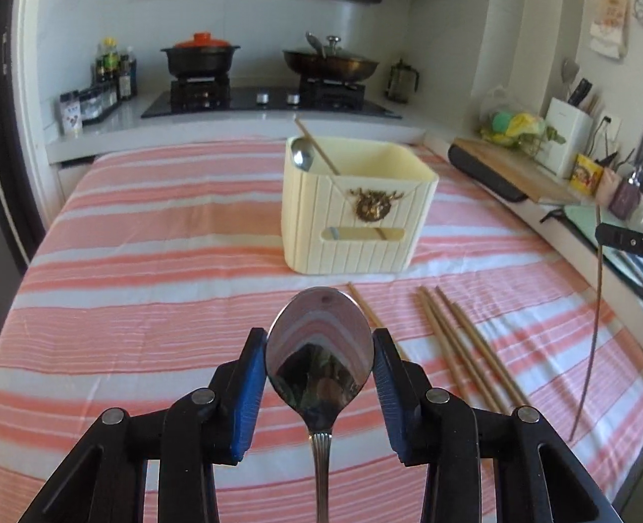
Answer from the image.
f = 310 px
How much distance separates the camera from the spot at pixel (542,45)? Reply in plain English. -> In this image, the depth of the spot at pixel (542,45) is roughly 66.6 cm.
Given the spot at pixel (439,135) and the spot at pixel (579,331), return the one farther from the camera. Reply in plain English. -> Comparing how far the spot at pixel (439,135) and the spot at pixel (579,331) are from the camera, the farther is the spot at pixel (439,135).
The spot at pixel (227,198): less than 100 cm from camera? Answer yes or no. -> yes
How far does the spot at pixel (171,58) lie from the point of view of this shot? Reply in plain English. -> The camera sees the spot at pixel (171,58) at a depth of 69.4 cm.
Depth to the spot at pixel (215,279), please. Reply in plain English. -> The spot at pixel (215,279) lies at roughly 33.1 cm from the camera.
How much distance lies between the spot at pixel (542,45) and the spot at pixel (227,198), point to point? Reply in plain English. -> The distance from the spot at pixel (542,45) to the spot at pixel (227,198) is 113.0 cm.
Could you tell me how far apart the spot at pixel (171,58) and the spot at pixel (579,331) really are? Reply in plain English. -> The vector from the spot at pixel (171,58) to the spot at pixel (579,331) has a length of 113.2 cm.
